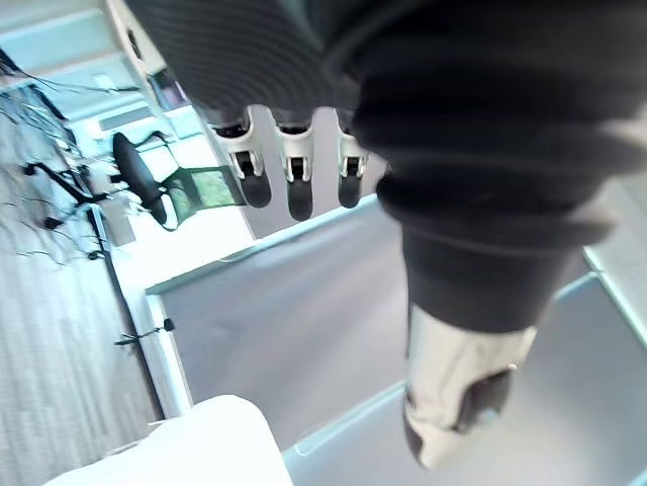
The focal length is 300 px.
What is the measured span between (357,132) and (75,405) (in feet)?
5.853

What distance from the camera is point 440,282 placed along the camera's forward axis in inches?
2.72

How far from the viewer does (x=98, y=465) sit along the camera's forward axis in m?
0.411

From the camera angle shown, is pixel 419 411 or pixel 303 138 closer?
pixel 419 411

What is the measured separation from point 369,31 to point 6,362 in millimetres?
1582

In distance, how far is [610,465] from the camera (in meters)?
1.497

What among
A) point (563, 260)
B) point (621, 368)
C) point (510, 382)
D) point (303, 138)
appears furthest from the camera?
point (621, 368)

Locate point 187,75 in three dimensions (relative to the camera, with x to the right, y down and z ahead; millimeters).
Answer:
(-33, -41, 71)

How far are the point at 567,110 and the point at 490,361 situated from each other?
2.07 inches

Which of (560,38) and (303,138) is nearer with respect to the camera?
(560,38)

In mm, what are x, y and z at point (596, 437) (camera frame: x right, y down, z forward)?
(1349, 945, 1543)

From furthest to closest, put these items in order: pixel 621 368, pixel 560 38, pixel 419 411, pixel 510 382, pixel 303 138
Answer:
pixel 621 368 → pixel 303 138 → pixel 419 411 → pixel 510 382 → pixel 560 38

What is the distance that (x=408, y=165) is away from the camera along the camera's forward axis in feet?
0.208

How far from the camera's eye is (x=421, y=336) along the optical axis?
90 millimetres

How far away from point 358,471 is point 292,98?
1862mm

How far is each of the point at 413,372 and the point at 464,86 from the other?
0.114 metres

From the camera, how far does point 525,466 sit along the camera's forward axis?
1515 mm

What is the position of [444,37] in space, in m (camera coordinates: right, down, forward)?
(0.016, -0.029, 0.042)

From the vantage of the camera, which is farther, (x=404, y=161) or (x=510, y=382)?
(x=510, y=382)

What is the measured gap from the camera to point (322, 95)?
0.231ft

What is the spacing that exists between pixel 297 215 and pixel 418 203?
159 millimetres

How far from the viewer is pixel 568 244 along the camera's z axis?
6.1 cm

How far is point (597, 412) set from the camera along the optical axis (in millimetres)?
1583
